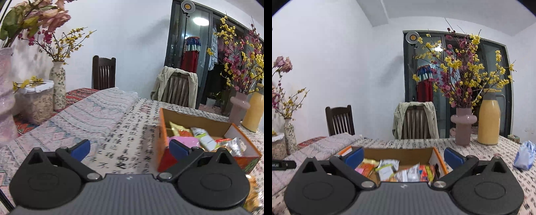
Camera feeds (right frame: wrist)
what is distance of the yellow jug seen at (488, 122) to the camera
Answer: 0.56 metres.
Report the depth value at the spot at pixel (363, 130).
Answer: 1.67 metres.
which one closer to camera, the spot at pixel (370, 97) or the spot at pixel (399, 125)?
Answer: The spot at pixel (399, 125).
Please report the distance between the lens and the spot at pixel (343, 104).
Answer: 1.20 metres.
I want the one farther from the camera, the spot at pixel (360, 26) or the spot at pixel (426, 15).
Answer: The spot at pixel (426, 15).
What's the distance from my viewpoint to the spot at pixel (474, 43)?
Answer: 0.43 metres.
